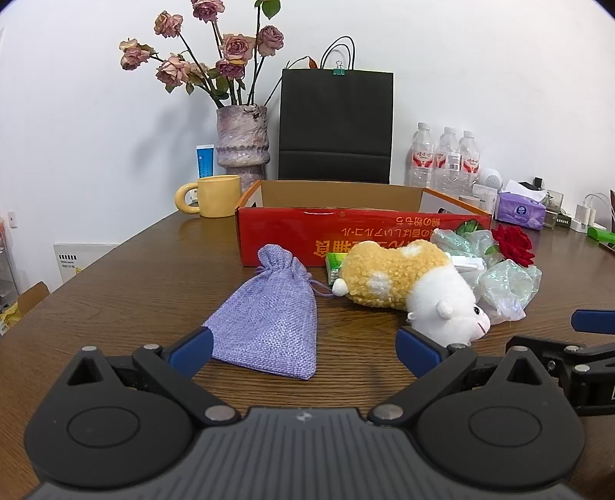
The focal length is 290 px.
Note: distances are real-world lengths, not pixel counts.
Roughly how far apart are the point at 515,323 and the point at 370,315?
14.9cm

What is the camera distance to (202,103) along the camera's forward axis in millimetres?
686

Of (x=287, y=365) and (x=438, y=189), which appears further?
(x=438, y=189)

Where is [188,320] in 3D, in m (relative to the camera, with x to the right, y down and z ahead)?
(-0.102, 0.054, 0.232)

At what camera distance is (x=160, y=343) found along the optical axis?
0.199 metres

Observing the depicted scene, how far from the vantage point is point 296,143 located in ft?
1.984

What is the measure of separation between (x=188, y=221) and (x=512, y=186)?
2.681ft

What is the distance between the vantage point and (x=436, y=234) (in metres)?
0.307

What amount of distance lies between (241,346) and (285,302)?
4.8cm

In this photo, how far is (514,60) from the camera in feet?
1.826

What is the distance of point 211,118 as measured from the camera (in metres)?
0.701

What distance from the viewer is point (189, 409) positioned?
0.059m

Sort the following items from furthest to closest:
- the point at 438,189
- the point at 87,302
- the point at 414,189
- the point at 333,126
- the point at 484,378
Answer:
the point at 438,189 → the point at 333,126 → the point at 414,189 → the point at 87,302 → the point at 484,378

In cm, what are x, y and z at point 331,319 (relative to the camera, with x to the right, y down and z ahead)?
(2.2, 5.2, 23.9)

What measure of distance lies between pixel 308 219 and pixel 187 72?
1.489 feet

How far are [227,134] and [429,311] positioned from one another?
58.8cm

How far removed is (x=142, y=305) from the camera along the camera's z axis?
247 millimetres

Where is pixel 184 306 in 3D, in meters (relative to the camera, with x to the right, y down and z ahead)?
(-0.114, 0.045, 0.251)

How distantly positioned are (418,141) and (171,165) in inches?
27.46

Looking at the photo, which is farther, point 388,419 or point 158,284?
point 158,284

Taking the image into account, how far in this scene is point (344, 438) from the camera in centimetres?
5.0

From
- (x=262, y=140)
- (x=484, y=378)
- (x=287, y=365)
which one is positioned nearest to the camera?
(x=484, y=378)

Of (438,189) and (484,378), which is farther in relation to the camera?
(438,189)
